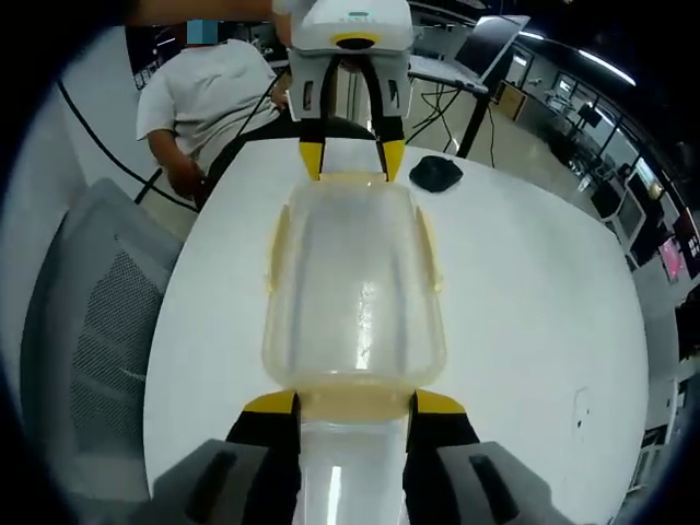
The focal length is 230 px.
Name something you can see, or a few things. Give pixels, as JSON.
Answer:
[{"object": "grey mesh chair", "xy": [93, 327]}, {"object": "seated person", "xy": [213, 97]}]

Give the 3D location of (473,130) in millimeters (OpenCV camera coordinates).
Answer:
(367, -447, 519)

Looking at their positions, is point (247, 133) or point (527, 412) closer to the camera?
point (527, 412)

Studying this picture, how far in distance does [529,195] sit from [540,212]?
0.05 meters

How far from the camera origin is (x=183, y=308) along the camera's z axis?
21.6 centimetres

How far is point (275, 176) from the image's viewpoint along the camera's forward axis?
12.57 inches

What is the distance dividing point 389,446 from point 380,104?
0.30 meters

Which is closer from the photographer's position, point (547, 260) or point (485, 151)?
point (547, 260)

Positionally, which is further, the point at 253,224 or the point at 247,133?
the point at 247,133

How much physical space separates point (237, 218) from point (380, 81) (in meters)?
0.24

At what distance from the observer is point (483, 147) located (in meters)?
1.68

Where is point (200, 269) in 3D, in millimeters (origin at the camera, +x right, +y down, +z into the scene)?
(-187, -11, 241)

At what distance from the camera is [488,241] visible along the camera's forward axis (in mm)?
283

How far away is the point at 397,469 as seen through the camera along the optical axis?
15.8 centimetres

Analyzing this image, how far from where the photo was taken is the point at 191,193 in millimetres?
497

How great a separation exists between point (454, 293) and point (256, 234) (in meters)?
0.25

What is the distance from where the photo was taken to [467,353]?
21.2 centimetres

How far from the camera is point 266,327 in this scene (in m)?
0.21
